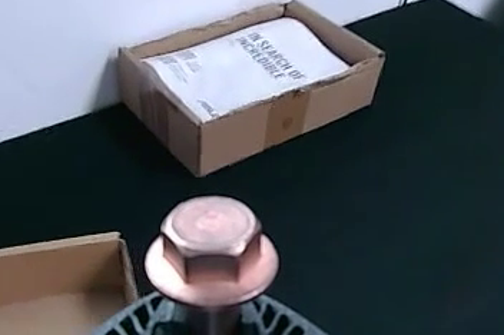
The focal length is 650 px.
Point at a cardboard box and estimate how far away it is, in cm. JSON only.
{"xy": [215, 143], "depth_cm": 45.4}
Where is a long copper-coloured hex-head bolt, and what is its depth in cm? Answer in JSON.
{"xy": [212, 261], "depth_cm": 10.8}
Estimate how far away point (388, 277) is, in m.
0.430
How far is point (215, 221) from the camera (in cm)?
11.4
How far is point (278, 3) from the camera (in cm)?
58.4
